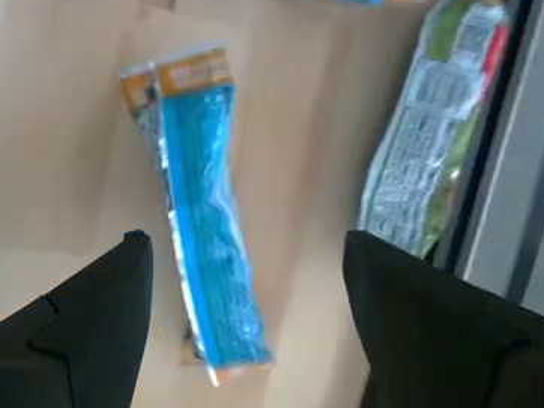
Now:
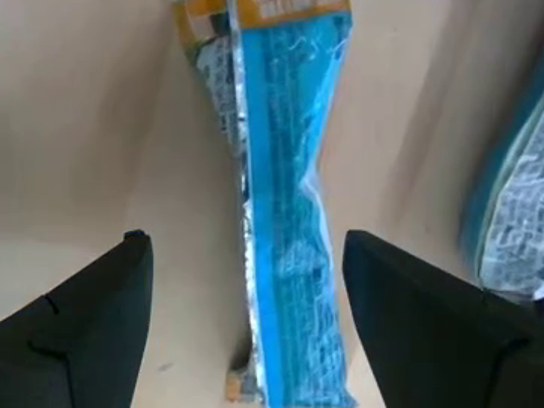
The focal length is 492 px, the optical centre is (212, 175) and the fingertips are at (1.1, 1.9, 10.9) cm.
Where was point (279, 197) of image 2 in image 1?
[193, 209]
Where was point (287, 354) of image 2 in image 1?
[214, 320]
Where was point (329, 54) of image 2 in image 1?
[221, 112]
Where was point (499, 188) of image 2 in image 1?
[372, 193]
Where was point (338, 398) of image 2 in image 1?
[257, 352]
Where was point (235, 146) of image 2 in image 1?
[161, 176]
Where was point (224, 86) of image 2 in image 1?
[154, 136]
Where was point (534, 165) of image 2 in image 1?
[394, 175]
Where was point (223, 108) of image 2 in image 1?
[154, 151]
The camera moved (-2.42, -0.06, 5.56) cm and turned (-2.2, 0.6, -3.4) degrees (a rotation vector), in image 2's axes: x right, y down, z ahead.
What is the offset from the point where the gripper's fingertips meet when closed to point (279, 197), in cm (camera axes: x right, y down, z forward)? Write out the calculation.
Match in image 1: (193, 209)
Lens distortion: small
Without the rotation = (193, 209) rotated by (2.2, -0.6, 3.4) degrees = (186, 189)
Disparity in x = 186 − 279 = -93 px
Pixels from centre = 186 − 212 = -26 px
Depth = (focal length × move right − pixels from centre × move ahead) / disparity = (492 × (-2.42) − (-26) × 5.56) / (-93) = (-1190.64 − (-144.56)) / (-93) = -1046.08 / (-93) = 11.2 cm
Right of the camera = (x − centre x) × depth / focal length = (279 − 212) × 11.2 / 492 = 1.5 cm
Down from the camera = (y − centre y) × depth / focal length = (197 − 175) × 11.2 / 492 = 0.5 cm
Offset = (right, down, depth) − fingertips = (1.5, 0.5, 11.2) − (1.1, 1.9, 10.9) = (0.4, -1.4, 0.3) cm
If I closed now, would that point be between the fingertips? maybe
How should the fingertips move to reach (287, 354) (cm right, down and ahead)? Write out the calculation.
Match in image 1: (214, 320)
Lens distortion: small
Without the rotation = (214, 320) rotated by (2.2, -0.6, 3.4) degrees = (201, 299)
Disparity in x = 201 − 287 = -86 px
Pixels from centre = 201 − 212 = -11 px
Depth = (focal length × move right − pixels from centre × move ahead) / disparity = (492 × (-2.42) − (-11) × 5.56) / (-86) = (-1190.64 − (-61.16)) / (-86) = -1129.48 / (-86) = 13.1 cm
Right of the camera = (x − centre x) × depth / focal length = (287 − 212) × 13.1 / 492 = 2.0 cm
Down from the camera = (y − centre y) × depth / focal length = (354 − 175) × 13.1 / 492 = 4.8 cm
Offset = (right, down, depth) − fingertips = (2.0, 4.8, 13.1) − (1.1, 1.9, 10.9) = (0.9, 2.9, 2.2) cm
If I closed now, would that point be between the fingertips? no
